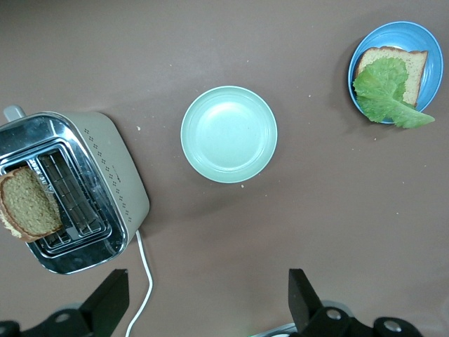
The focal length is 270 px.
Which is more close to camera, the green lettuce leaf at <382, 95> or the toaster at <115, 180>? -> toaster
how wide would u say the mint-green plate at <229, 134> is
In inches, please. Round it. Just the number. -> 8
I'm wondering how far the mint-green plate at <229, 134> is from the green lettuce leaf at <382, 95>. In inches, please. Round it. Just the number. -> 12
